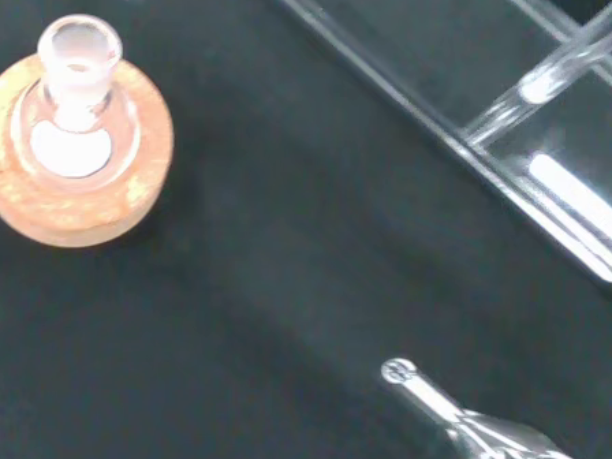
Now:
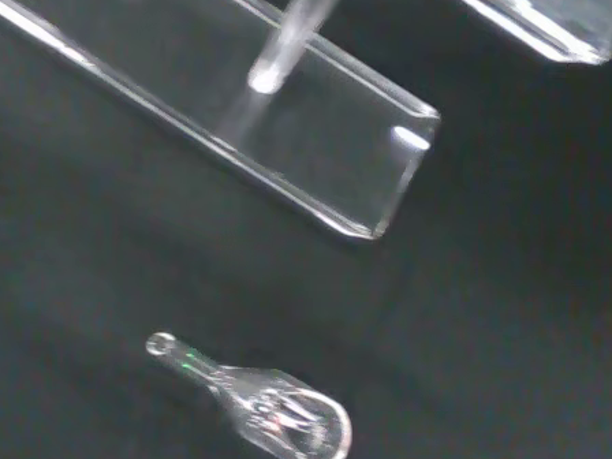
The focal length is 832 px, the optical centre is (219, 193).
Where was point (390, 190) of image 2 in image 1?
out of view
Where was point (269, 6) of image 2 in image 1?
[547, 7]
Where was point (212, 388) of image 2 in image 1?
[450, 433]
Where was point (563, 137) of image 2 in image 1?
out of view
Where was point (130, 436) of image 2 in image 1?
out of view
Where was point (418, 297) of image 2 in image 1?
out of view
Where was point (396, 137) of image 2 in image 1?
out of view
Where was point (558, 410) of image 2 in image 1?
out of view
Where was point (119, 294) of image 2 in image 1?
[352, 305]
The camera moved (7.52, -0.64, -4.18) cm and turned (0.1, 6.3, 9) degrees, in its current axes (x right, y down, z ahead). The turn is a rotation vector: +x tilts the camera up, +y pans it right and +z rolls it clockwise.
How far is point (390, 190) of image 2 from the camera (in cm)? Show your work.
In image 1: out of view, so can't triangulate
Depth ≈ 47.3 cm
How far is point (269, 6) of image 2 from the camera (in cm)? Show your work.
In image 1: (547, 7)
Lens distortion: small
With the camera's turn undone = (547, 7) rotated by (-0.1, -6.3, -9) degrees = (414, -26)
Shift in x = 414 − 269 = 145 px
Pixels from centre = 414 − 219 = 195 px
Depth = (focal length × move right − pixels from centre × move ahead) / shift = (832 × 7.52 − 195 × (-4.18)) / 145 = (6256.64 − (-815.1)) / 145 = 7071.74 / 145 = 48.8 cm
